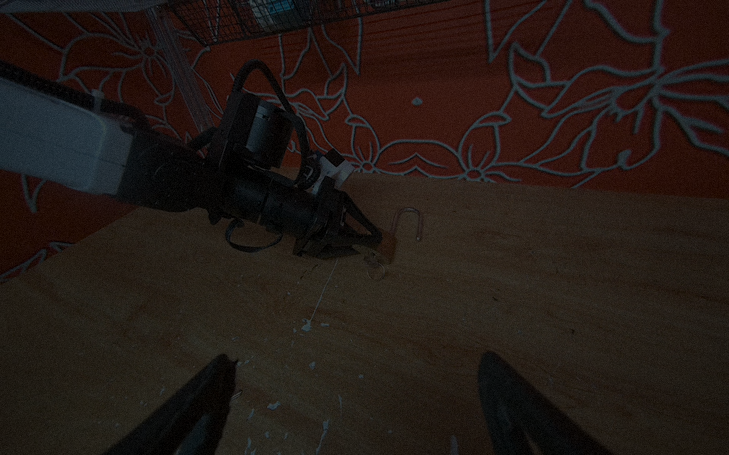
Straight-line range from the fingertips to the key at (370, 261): 0.266 m.
